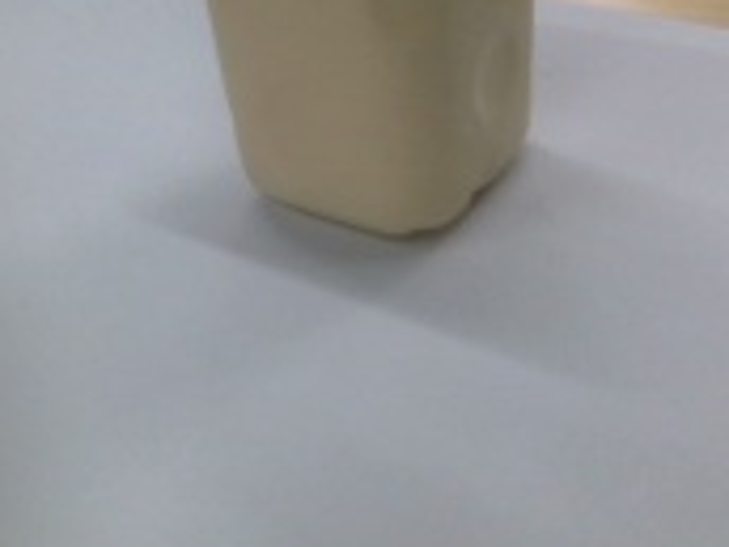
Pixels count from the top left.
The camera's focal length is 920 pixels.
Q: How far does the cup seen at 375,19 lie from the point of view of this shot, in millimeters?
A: 242 millimeters
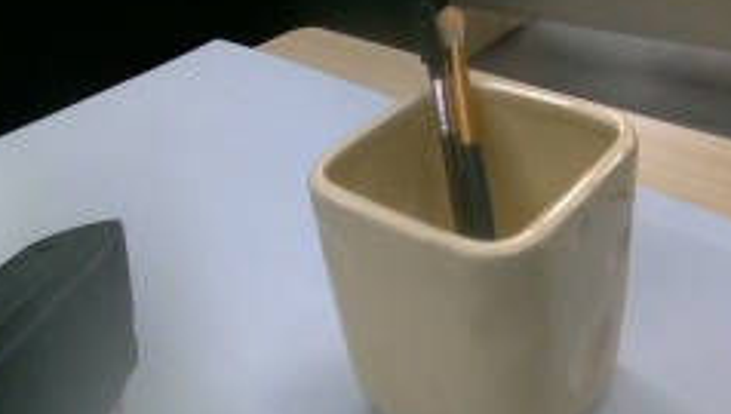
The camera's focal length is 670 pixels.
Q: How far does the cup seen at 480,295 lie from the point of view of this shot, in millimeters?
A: 172 millimeters
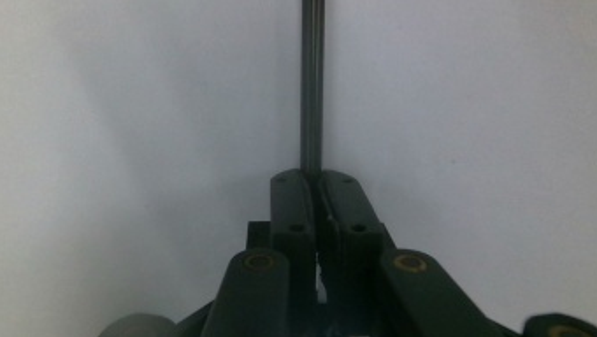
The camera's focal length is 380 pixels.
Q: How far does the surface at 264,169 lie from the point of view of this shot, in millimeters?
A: 108 millimeters
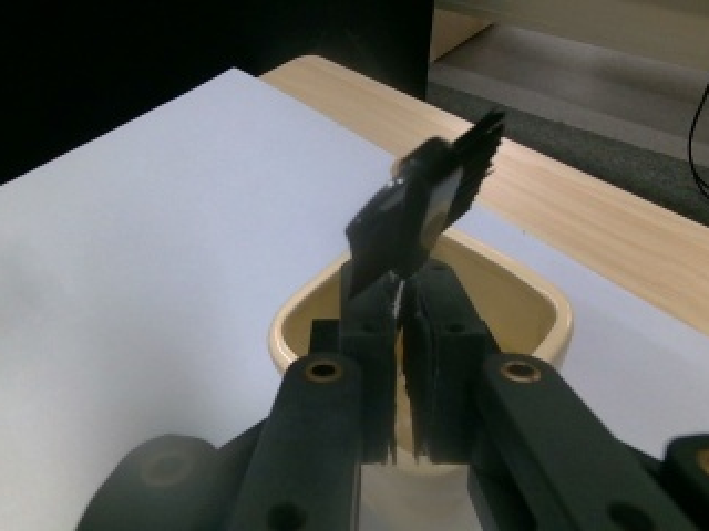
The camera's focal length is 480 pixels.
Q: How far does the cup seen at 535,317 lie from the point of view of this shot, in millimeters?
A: 167 millimeters
